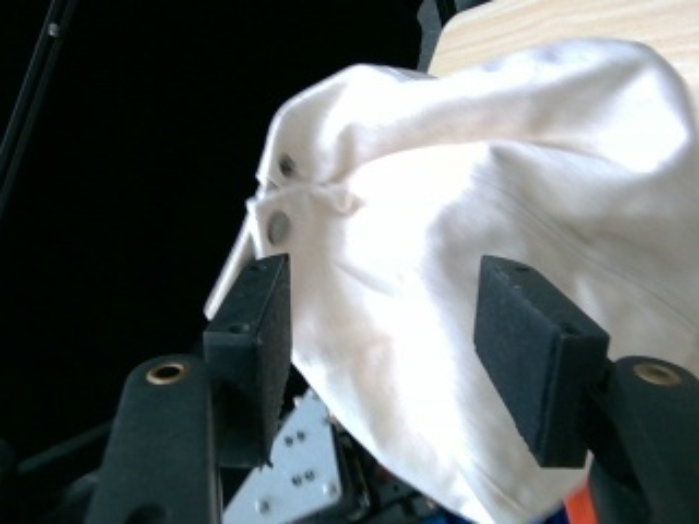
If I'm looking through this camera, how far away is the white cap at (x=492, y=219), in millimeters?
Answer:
Close to 157 mm.
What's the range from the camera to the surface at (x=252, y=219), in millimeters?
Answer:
It's about 171 mm away.
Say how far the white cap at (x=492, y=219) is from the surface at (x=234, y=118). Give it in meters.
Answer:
Around 1.135 m, point to point.
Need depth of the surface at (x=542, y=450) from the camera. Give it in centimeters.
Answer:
The camera is 7.9 cm from the surface at (x=542, y=450).
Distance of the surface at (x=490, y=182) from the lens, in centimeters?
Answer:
Depth: 15.6 cm.
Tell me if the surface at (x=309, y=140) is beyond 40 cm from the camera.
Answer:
No
